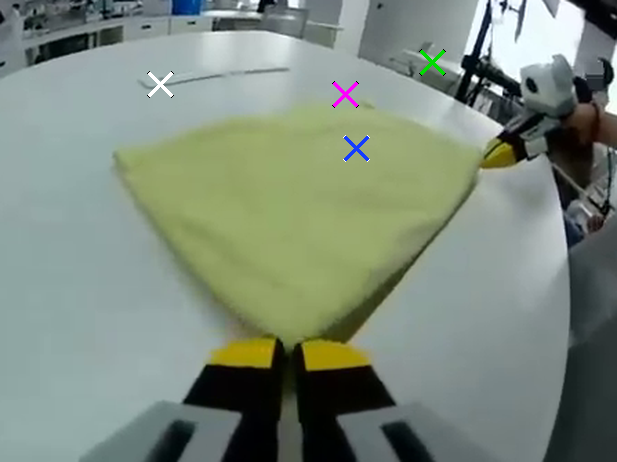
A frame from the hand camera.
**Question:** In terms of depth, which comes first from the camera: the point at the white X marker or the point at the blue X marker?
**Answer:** Closer: the point at the blue X marker

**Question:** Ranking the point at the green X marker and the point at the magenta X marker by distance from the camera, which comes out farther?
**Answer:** That's the point at the green X marker.

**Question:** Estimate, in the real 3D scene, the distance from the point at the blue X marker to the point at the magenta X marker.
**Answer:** Close to 221mm.

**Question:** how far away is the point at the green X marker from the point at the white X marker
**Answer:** Around 2177mm, point to point.

